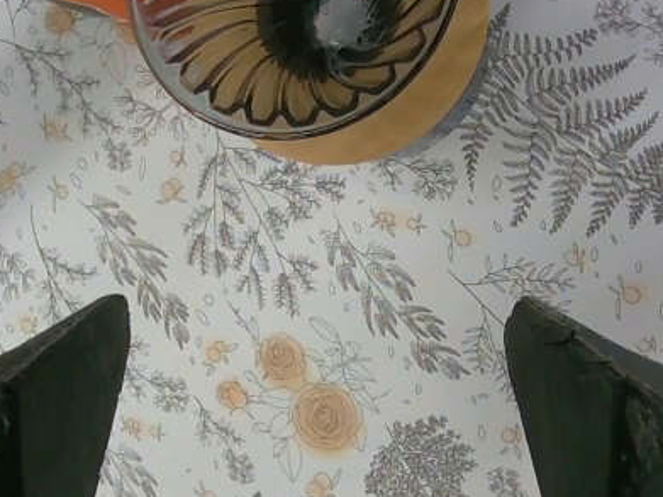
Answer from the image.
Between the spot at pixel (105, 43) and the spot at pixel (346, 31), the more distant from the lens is the spot at pixel (105, 43).
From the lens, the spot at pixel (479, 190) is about 35.0cm away.
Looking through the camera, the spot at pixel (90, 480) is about 12.6cm away.
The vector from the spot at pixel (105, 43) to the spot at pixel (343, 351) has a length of 23.3cm.
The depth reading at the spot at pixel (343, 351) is 37.4cm.
